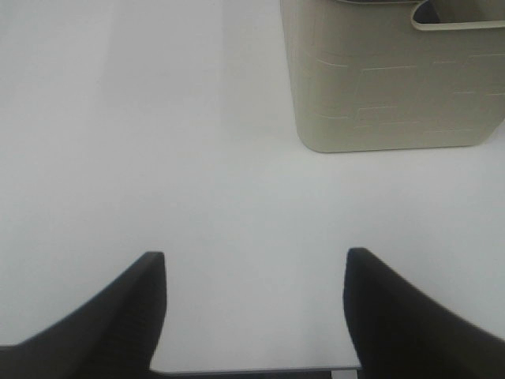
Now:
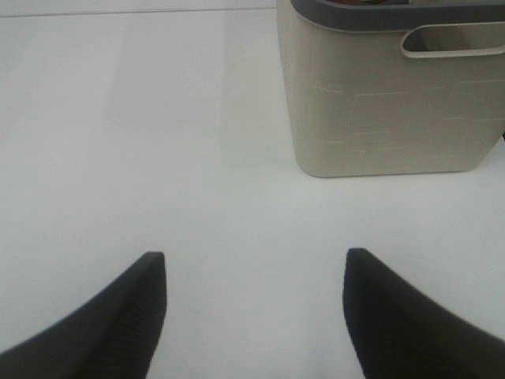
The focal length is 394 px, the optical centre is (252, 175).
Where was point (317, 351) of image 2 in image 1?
[318, 329]
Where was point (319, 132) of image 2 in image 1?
[322, 107]
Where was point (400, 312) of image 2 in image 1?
on the gripper
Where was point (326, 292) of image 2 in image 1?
[327, 270]
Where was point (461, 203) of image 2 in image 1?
[468, 179]
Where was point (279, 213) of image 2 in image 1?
[281, 190]
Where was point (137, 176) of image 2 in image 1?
[136, 152]
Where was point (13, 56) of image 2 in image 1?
[5, 25]
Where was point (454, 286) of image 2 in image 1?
[456, 264]
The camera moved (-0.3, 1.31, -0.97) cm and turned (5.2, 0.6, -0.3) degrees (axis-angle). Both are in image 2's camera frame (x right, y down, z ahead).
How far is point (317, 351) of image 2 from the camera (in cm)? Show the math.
Same point in image 1: (318, 329)
Lens distortion: small
With the camera's turn undone = (318, 329) rotated by (-5.2, -0.6, 0.3) degrees = (315, 372)
Parallax in y = 372 - 351 = 21 px
Pixels from centre = 372 - 175 = 197 px
Depth = (focal length * move down - pixels from centre * move ahead) / parallax = (394 * 1.31 - 197 * (-0.97)) / 21 = (516.14 - (-191.09)) / 21 = 707.23 / 21 = 33.7 cm
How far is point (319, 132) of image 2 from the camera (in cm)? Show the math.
Same point in image 1: (322, 107)
Lens distortion: small
With the camera's turn undone = (322, 107) rotated by (-5.2, -0.6, 0.3) degrees = (317, 144)
Parallax in y = 144 - 132 = 12 px
Pixels from centre = 144 - 175 = -31 px
Depth = (focal length * move down - pixels from centre * move ahead) / parallax = (394 * 1.31 - (-31) * (-0.97)) / 12 = (516.14 - 30.07) / 12 = 486.07 / 12 = 40.5 cm
